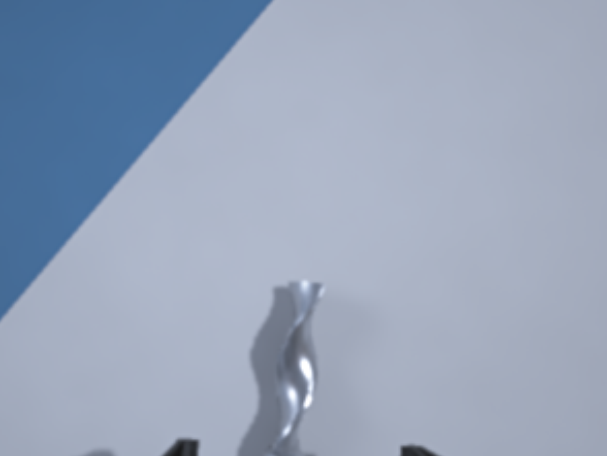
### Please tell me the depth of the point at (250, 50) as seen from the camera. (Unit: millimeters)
182 mm

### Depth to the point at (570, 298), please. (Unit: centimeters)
17.3 cm

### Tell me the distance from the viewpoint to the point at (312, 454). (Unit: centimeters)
15.1 cm

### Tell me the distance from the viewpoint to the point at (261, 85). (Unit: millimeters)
179 mm

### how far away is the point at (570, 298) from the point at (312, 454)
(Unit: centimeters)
9.3 cm

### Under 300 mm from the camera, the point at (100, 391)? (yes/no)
yes

